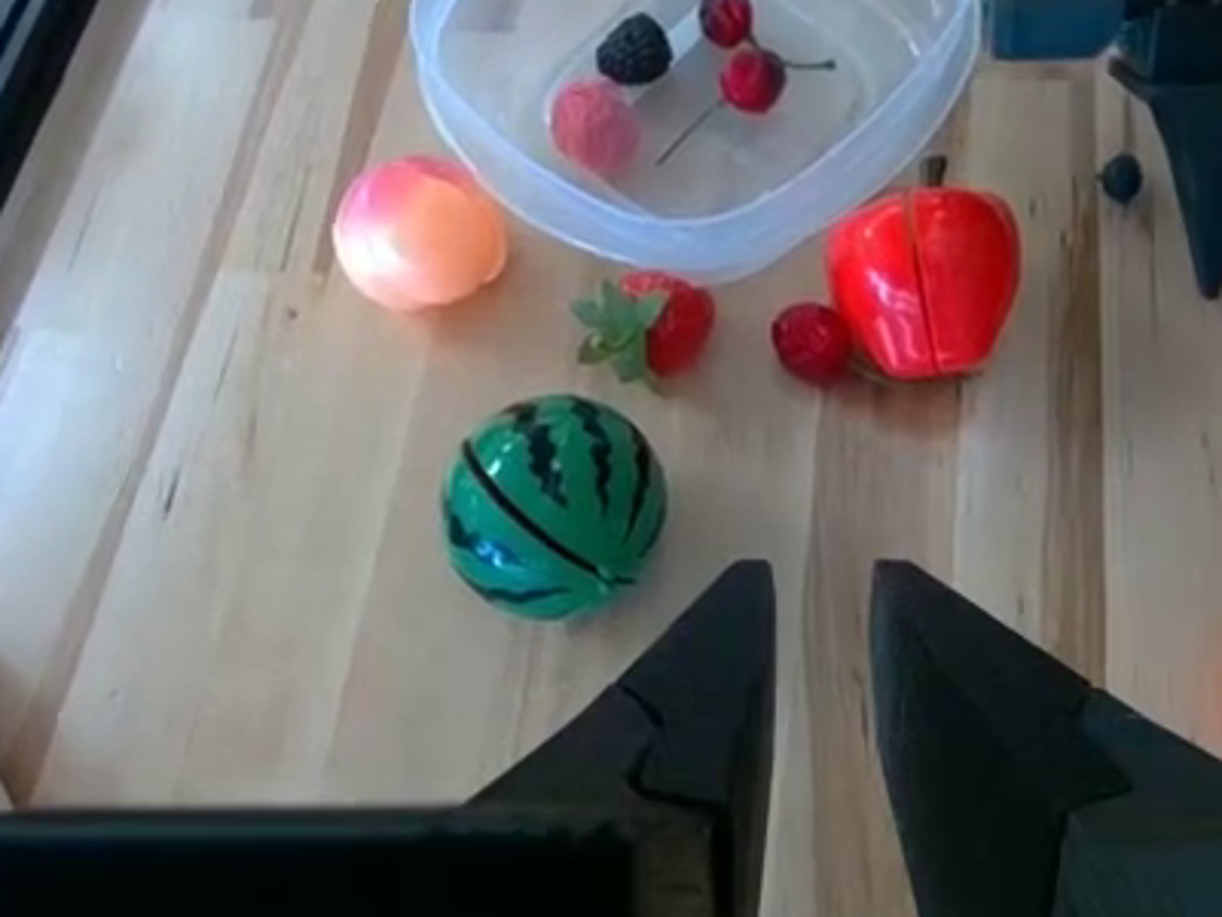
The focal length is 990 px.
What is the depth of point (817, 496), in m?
0.305
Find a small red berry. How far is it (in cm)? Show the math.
Pixel: (808, 343)
Opposite edges: (792, 304), (832, 383)
Apparent size = √((832 - 792)² + (383 - 304)²) = 89 px
Real size ≈ 2.8 cm
Distance from the camera = focal length · real size / apparent size = 990 · 2.8 / 89 = 31.1 cm
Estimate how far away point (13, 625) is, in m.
0.310
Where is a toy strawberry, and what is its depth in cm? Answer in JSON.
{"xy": [655, 331], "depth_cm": 30.6}
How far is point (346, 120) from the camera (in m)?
0.376
